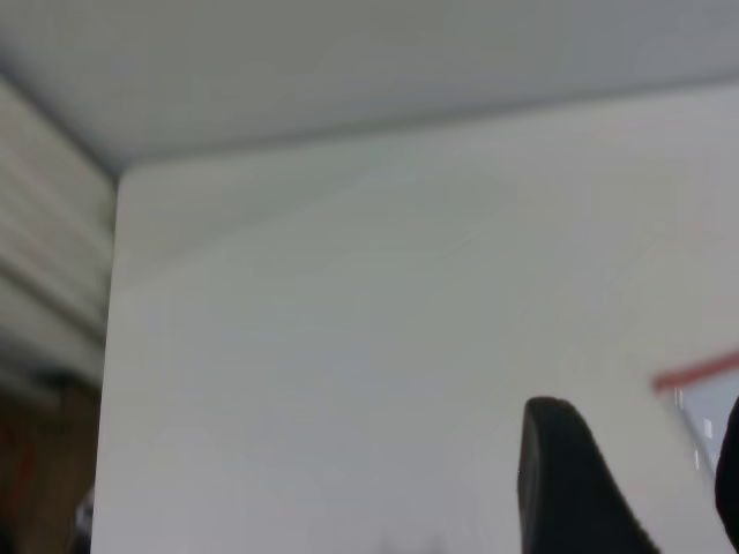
Find the depth of the spot at pixel (370, 217). Reply in plain English.
73.3 cm or so.

Find the depth of the spot at pixel (346, 231). Reply in plain English.
72.9 cm or so.

Find the depth of the spot at pixel (373, 450). Reply in plain English.
63.8 cm or so.

Find the depth of the spot at pixel (222, 429). Reply in plain English.
66.1 cm or so.

